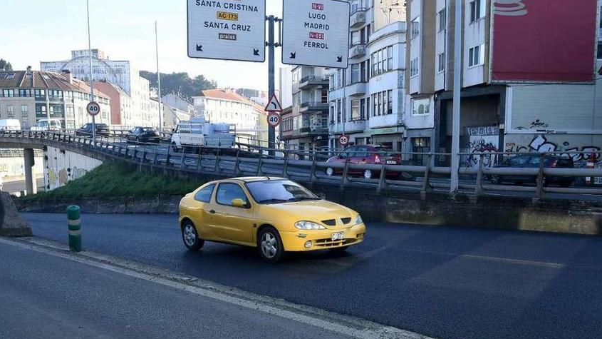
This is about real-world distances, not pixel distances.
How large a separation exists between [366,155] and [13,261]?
634 inches

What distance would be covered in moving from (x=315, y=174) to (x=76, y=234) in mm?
8391

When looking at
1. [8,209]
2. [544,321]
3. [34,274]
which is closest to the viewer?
[544,321]

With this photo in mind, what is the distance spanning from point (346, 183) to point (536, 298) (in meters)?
9.51

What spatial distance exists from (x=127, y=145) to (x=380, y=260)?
29.5 metres

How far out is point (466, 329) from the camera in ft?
17.0

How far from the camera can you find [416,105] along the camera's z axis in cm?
3749

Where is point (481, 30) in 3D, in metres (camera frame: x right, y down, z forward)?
(10.22, -7.84, 29.20)

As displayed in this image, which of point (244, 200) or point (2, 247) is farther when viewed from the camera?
point (2, 247)

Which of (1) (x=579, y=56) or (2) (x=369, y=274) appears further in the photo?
(1) (x=579, y=56)

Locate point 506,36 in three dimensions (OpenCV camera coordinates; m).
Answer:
(11.16, -7.21, 28.14)

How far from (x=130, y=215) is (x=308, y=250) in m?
16.4

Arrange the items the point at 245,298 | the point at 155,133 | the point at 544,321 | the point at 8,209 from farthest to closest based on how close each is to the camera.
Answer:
the point at 155,133 → the point at 8,209 → the point at 245,298 → the point at 544,321

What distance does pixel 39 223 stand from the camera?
19269 millimetres

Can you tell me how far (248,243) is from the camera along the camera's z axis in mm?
8887

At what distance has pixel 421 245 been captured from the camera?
32.8 ft

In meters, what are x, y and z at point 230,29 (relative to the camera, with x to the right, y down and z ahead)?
(-2.27, -4.49, 16.64)

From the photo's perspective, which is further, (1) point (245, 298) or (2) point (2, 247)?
(2) point (2, 247)

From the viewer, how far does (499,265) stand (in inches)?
313

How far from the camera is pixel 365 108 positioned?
46.9 metres

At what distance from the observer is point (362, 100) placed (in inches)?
1887

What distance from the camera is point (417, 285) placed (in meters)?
6.92

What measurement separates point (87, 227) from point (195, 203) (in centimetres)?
782
